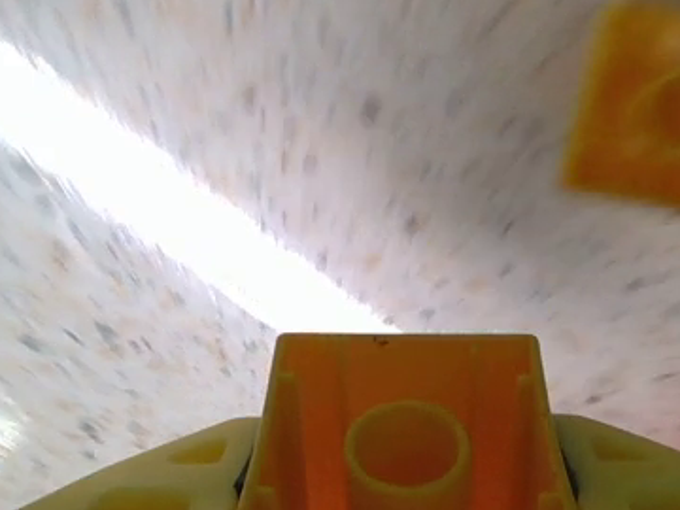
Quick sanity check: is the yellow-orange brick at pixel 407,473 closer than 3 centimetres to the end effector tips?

yep

